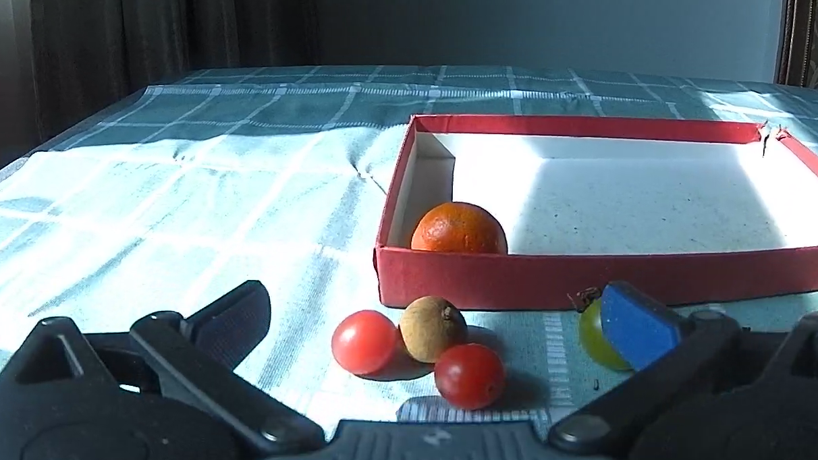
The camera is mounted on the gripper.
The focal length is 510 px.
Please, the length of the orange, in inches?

~1.6 inches

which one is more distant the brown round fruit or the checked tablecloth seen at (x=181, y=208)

the checked tablecloth

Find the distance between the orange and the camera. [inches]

~8.8 inches

